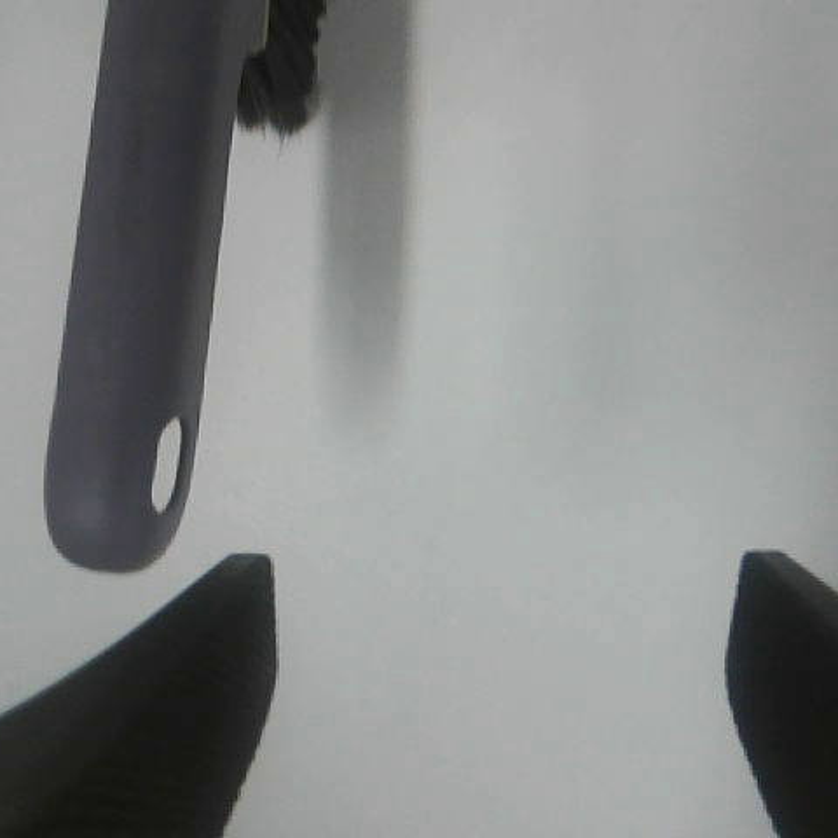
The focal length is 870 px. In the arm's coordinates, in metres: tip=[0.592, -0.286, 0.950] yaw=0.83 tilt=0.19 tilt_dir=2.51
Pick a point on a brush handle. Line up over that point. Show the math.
Brush handle: pixel (175, 53)
Where the gripper would land: (501, 373)
Offset right in the image: about -0.075 m
Offset up in the image: about 0.090 m
Image right, in the arm's axes = (cos(yaw), sin(yaw)) = (cos(0.83), sin(0.83)) = (0.675, 0.738)
Image up, in the arm's axes = (-sin(yaw), cos(yaw)) = (-0.738, 0.675)
Move = offset right * image right + offset up * image up = -0.075 * (0.675, 0.738) + 0.090 * (-0.738, 0.675) = (-0.117, 0.005) m
Goal = tip + move = (0.592, -0.286) + (-0.117, 0.005) = (0.475, -0.281) m
Distance to move = sqrt((-0.117)^2 + 0.005^2) = 0.117 m
Lined up before moving (within 0.02 m)? 0.117 >= 0.02, so no
